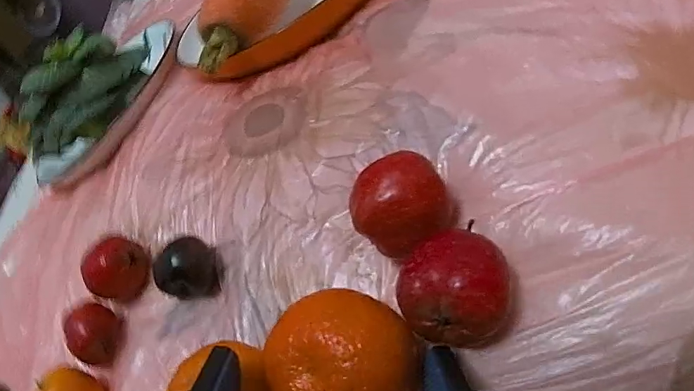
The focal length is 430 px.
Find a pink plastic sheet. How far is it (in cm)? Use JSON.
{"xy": [602, 57], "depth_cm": 13.1}
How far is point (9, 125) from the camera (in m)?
1.37
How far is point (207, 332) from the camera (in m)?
0.17
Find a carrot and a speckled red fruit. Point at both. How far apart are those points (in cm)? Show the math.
Carrot: pixel (247, 0), depth: about 22.7 cm
Speckled red fruit: pixel (454, 286), depth: about 10.5 cm
Offset across the image: about 17.5 cm
Depth offset = 22.7 - 10.5 = 12.2 cm
Total distance = sqrt(offset across the image^2 + depth offset^2) = sqrt(17.5^2 + 12.2^2) = 21.3 cm
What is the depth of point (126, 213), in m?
0.24
